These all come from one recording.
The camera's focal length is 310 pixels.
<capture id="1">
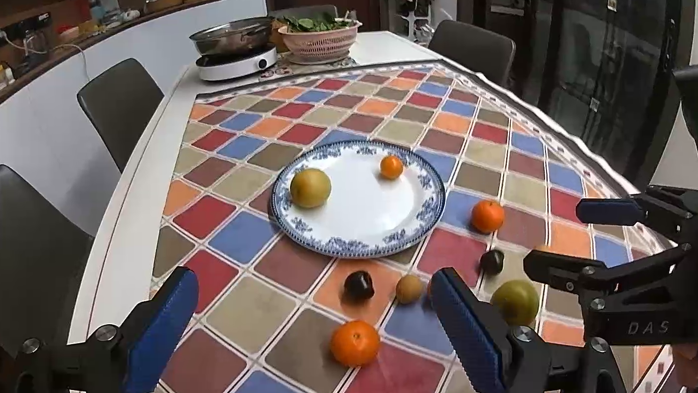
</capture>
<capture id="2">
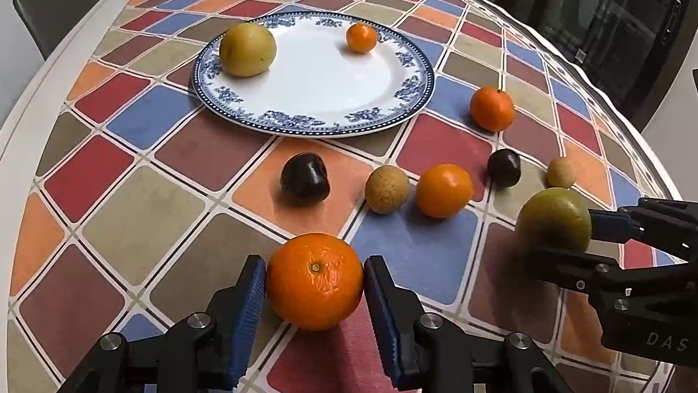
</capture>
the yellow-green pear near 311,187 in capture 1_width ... 2.0 inches
